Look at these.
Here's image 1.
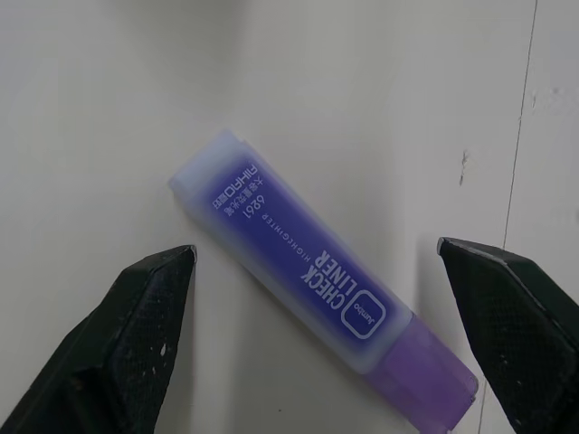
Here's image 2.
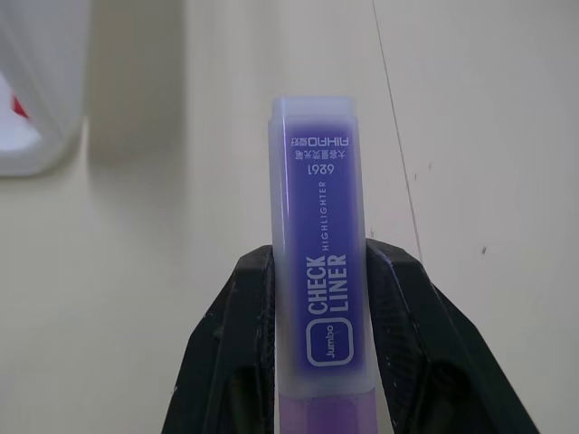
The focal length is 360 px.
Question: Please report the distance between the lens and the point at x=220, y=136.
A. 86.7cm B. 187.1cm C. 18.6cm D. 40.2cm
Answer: C.

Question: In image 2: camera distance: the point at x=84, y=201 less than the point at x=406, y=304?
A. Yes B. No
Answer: B.

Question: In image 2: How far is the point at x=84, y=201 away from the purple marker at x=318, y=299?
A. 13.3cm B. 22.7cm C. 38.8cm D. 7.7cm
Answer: A.

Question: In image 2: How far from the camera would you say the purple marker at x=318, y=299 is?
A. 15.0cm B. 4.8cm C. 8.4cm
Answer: C.

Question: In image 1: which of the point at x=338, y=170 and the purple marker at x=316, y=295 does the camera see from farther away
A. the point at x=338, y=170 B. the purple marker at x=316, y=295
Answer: A.

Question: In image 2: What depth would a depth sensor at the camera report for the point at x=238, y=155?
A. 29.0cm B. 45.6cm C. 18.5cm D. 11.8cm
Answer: C.

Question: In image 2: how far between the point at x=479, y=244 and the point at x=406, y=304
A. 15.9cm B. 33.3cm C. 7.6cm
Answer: A.

